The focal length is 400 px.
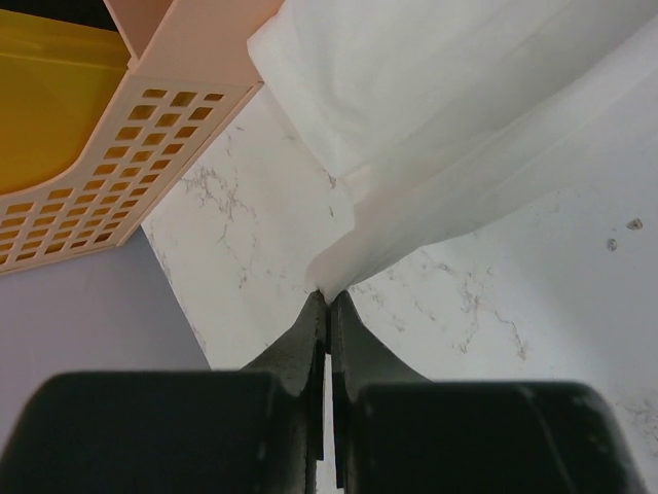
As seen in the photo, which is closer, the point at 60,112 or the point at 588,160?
the point at 588,160

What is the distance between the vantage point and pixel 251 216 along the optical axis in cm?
29.9

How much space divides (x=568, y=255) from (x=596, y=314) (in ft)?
0.101

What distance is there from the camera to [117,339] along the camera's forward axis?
379 millimetres

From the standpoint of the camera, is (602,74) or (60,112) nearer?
(602,74)

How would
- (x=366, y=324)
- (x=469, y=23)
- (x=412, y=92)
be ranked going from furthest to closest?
1. (x=366, y=324)
2. (x=412, y=92)
3. (x=469, y=23)

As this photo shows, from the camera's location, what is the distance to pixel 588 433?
3.0 centimetres

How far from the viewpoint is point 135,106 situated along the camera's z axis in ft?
0.728

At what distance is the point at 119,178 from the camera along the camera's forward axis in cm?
28.7

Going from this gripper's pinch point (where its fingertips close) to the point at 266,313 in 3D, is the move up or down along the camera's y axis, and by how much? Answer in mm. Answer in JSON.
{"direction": "down", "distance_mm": 32}

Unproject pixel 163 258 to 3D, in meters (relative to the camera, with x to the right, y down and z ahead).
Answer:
(-0.161, 0.009, 0.377)

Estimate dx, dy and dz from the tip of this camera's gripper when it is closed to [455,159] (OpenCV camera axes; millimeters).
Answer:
(62, -63, 51)

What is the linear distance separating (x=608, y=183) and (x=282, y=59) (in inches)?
6.39

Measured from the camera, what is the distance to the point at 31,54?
0.170 metres

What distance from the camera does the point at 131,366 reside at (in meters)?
0.378

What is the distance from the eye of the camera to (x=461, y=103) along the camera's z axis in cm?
19.4

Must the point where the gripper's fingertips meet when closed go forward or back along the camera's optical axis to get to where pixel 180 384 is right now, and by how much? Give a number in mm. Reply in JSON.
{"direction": "back", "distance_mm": 116}

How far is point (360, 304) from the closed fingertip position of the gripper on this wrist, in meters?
0.116

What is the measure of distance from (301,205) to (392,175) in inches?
2.90

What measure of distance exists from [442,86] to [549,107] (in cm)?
5.0

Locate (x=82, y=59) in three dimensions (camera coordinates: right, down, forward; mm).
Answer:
(-118, -89, 186)

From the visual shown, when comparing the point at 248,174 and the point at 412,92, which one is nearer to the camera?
the point at 412,92

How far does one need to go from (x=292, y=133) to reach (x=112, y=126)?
104 mm

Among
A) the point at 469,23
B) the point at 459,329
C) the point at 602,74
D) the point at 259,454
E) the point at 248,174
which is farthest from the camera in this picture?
the point at 248,174

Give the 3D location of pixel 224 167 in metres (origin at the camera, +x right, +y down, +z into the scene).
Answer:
(-0.083, -0.061, 0.301)

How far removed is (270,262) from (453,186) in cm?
15.2

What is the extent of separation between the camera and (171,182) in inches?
13.13
